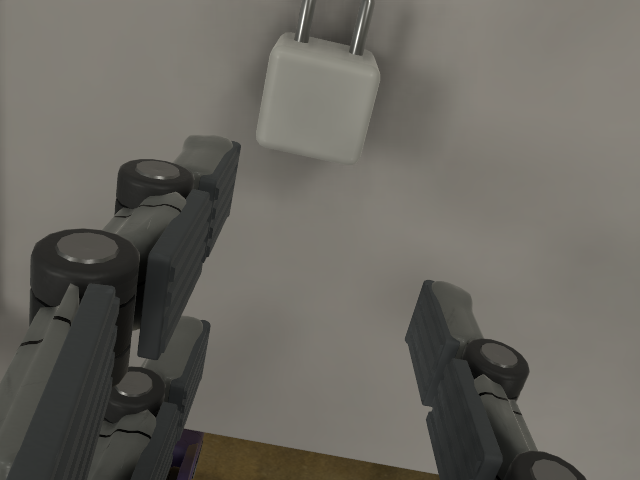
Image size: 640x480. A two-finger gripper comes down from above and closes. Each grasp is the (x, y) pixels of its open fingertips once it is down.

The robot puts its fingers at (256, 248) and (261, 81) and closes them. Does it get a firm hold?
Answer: No

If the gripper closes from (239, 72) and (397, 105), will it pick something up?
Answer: Yes

